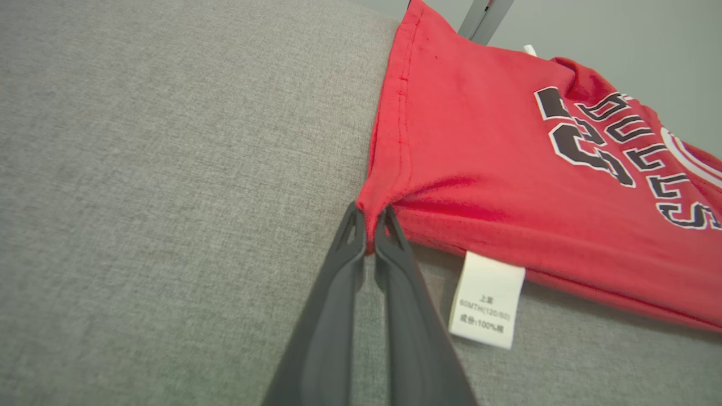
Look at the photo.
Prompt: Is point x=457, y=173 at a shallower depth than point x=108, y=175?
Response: no

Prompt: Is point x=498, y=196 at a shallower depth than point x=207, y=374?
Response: no

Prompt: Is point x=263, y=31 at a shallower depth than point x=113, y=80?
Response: no

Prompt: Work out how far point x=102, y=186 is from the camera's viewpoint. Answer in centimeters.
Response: 10.5 centimeters

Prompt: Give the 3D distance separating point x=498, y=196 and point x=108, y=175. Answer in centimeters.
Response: 18.0 centimeters

